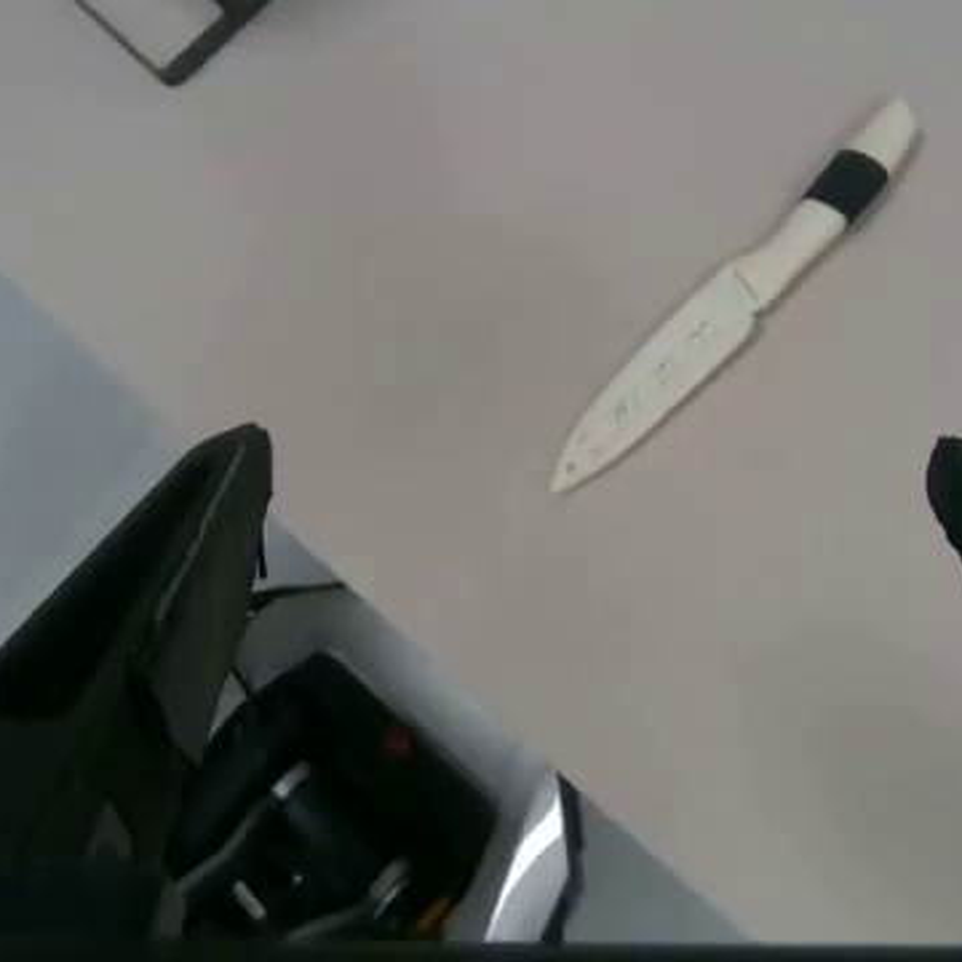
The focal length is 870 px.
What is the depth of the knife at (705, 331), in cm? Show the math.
Physical span ≈ 21.2 cm
Opposite edges: (551, 486), (916, 121)
Apparent span = √((916 - 551)² + (486 - 121)²) = 516 px
Depth = focal length × physical span / apparent span = 870 × 21.2 / 516 = 35.7 cm
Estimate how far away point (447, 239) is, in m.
0.374
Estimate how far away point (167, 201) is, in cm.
40.1
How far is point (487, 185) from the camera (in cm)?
37.8
